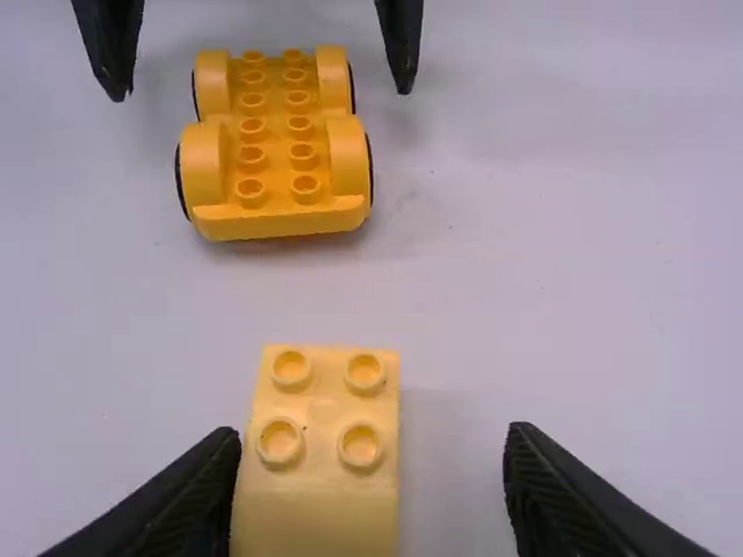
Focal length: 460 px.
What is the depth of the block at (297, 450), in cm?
8.9
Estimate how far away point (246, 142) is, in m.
0.147
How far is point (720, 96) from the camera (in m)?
0.226
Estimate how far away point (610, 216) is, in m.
0.169
